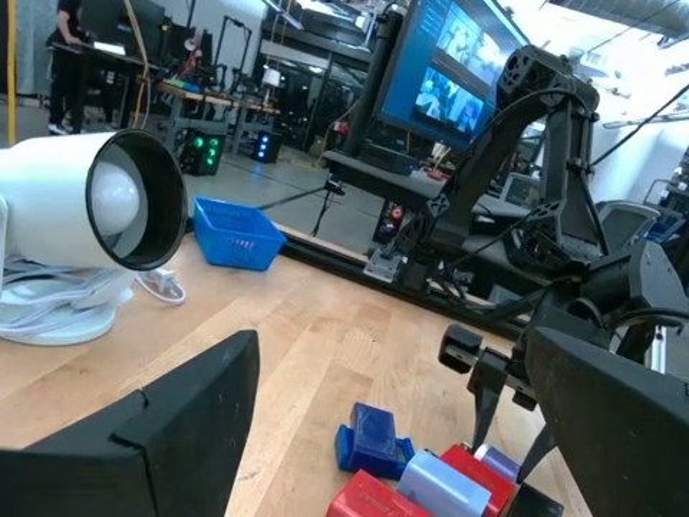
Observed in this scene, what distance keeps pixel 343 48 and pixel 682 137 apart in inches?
121.45

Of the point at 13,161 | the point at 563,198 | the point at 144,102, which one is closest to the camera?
the point at 13,161

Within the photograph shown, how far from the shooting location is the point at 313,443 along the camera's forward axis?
14.39 inches

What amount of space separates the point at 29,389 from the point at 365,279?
512 millimetres

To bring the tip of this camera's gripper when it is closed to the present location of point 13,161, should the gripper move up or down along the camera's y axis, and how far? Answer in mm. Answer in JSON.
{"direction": "up", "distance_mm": 90}

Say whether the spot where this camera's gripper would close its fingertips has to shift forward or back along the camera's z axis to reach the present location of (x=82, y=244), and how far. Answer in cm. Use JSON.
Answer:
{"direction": "forward", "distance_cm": 21.8}

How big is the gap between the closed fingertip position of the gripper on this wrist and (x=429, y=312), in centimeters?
63.8

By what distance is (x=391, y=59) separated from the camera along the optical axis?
3.649ft

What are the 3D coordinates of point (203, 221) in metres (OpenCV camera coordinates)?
(-0.198, -0.051, 0.656)

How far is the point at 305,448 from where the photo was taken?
0.357 m

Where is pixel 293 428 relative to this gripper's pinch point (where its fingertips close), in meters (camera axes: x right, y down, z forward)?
(-0.052, 0.117, 0.266)

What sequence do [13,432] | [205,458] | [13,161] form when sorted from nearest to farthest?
[205,458] < [13,432] < [13,161]

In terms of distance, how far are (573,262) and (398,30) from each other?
2.786 feet

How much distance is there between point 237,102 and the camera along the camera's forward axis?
4.115 metres

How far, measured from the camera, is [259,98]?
15.059 feet

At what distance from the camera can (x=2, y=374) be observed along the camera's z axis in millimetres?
330

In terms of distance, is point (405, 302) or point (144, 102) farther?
point (144, 102)

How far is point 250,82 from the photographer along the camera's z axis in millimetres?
4507

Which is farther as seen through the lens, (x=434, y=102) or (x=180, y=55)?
(x=180, y=55)

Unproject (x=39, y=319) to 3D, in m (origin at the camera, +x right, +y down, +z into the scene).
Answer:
(-0.247, 0.049, 0.375)

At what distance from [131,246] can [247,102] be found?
418.7 cm

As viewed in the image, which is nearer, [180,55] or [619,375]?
[619,375]

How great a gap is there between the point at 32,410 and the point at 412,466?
25.7 cm

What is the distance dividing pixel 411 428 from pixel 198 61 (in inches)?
167.53

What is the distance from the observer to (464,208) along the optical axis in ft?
2.332

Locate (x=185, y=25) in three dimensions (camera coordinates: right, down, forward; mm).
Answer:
(-1302, -1915, 3827)

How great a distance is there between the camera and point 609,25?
401.3cm
